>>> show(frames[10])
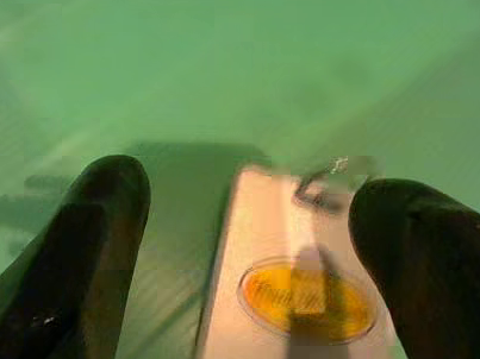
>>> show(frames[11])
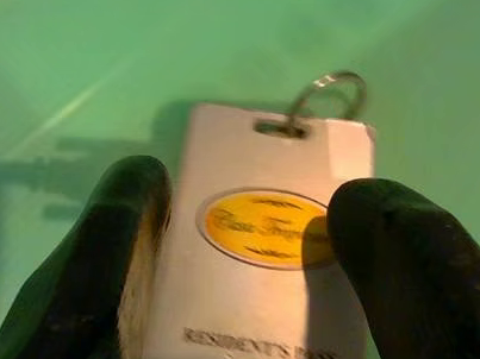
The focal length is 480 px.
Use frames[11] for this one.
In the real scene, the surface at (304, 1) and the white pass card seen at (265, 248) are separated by 9.8 centimeters, point to point.
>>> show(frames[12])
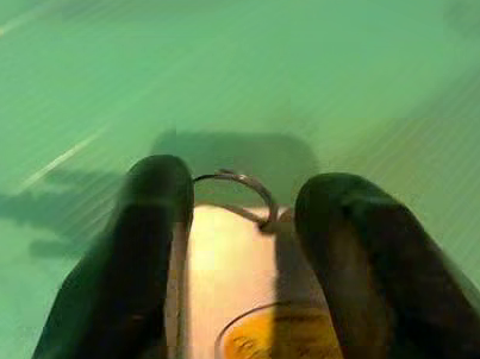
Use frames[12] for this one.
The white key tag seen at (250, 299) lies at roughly 10.9 centimeters from the camera.
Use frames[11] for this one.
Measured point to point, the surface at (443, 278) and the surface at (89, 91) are 11.3 centimeters apart.
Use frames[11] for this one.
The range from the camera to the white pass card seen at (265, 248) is 10.3 centimeters.
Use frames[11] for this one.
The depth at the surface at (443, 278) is 6.6 centimeters.
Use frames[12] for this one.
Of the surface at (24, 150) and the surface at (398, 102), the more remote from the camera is the surface at (398, 102).
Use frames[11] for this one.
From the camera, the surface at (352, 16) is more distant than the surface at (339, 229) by 6.5 centimeters.
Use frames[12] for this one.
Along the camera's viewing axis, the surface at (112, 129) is 14.0 centimeters out.
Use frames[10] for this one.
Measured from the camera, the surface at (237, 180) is 13.6 centimeters away.
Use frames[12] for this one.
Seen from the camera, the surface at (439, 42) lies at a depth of 17.8 centimeters.
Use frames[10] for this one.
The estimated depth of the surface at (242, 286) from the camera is 11.7 centimeters.
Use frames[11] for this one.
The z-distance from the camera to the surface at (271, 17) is 16.0 centimeters.
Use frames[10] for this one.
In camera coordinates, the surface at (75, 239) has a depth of 6.7 centimeters.
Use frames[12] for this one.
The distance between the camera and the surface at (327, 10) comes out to 17.6 centimeters.
